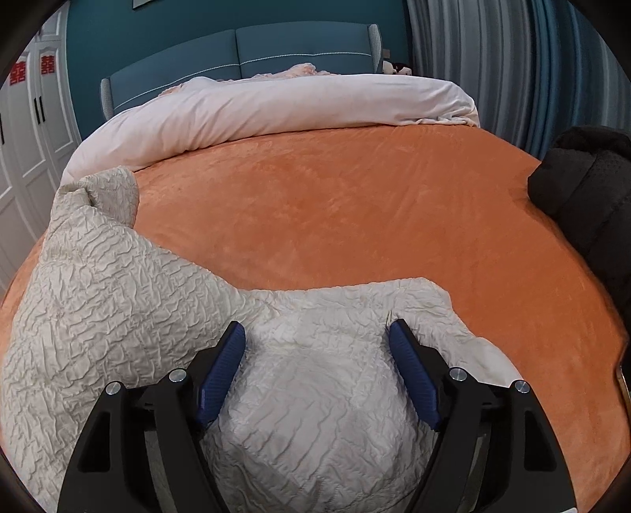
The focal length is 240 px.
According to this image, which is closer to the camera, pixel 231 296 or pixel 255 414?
pixel 255 414

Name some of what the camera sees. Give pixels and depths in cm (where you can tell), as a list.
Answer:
- orange bedspread [355, 221]: 26.0 cm
- blue headboard [237, 55]

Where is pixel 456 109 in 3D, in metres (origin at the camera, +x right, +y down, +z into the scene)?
(0.542, -0.610, 0.695)

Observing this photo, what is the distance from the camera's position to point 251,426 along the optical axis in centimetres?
8.2

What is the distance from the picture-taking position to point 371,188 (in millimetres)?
318

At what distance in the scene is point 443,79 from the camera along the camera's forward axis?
3.537ft

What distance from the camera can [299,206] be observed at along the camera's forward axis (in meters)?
0.291

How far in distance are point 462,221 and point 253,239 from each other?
0.800 feet

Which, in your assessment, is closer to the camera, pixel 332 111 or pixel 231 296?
pixel 231 296

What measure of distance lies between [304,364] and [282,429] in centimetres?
3.8

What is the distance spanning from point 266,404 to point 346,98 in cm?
71.2

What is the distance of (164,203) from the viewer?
354 millimetres

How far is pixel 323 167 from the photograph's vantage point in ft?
1.256

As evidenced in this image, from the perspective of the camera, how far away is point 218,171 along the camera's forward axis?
1.380ft

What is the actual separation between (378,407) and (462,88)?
1.682 meters

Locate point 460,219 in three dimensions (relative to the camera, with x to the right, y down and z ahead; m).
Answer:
(0.173, -0.055, 0.256)

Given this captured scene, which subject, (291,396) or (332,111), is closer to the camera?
(291,396)

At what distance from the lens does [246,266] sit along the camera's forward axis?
22.0 centimetres
